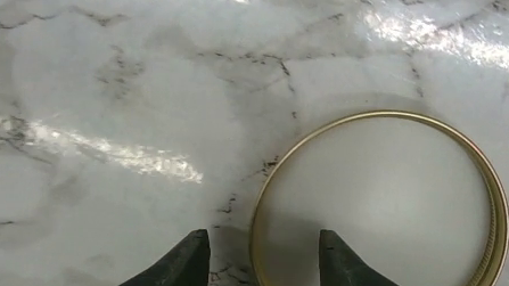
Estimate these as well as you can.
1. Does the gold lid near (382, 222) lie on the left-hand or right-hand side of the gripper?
right
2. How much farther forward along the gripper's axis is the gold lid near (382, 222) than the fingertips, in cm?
1.0
